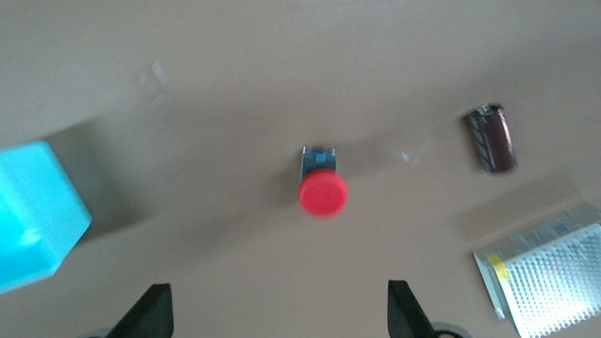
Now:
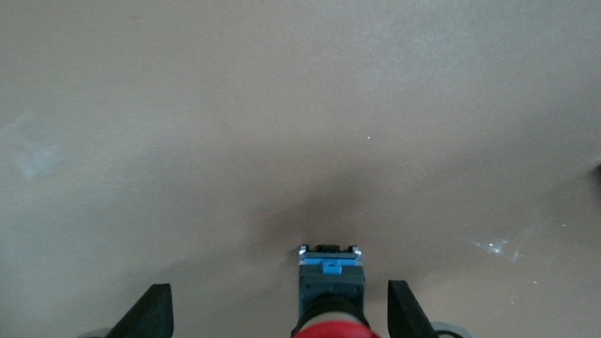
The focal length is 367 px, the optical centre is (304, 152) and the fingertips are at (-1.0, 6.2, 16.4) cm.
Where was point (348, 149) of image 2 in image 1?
[332, 95]
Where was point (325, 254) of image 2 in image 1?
[316, 150]
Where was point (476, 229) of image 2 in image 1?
[397, 144]
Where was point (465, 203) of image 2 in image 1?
[392, 129]
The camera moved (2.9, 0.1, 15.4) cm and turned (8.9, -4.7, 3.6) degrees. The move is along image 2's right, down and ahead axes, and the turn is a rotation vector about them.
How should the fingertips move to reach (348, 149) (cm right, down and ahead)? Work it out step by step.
In image 1: (332, 95)
Lens distortion: small, but the shift is too small to rely on once the turn is undone
Estimated depth ≈ 18.5 cm
Right of the camera = (x − centre x) × depth ÷ focal length = (348 − 304) × 18.5 ÷ 367 = 2.2 cm
Down from the camera = (y − centre y) × depth ÷ focal length = (149 − 152) × 18.5 ÷ 367 = -0.2 cm
Offset = (right, down, depth) − fingertips = (2.2, -0.2, 18.5) − (-1.0, 6.2, 16.4) = (3.2, -6.4, 2.1) cm
Between the fingers? no
